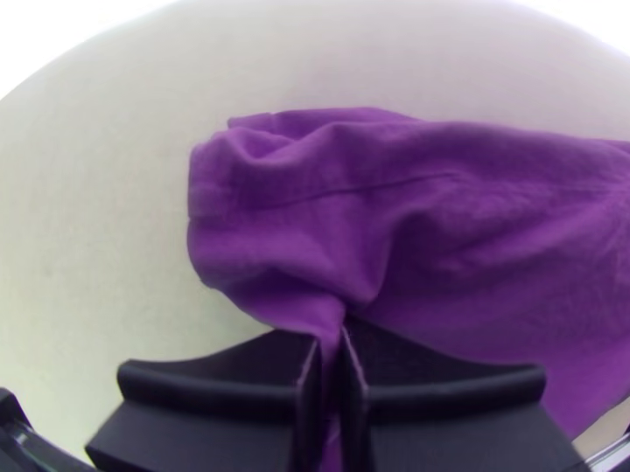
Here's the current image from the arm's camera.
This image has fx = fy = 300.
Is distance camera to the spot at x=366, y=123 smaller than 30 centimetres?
Yes.
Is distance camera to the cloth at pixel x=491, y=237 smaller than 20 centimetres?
Yes.
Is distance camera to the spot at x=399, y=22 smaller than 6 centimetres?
No.
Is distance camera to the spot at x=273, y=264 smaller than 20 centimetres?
Yes.
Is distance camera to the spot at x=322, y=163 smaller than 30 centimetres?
Yes.
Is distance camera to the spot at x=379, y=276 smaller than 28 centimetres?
Yes.
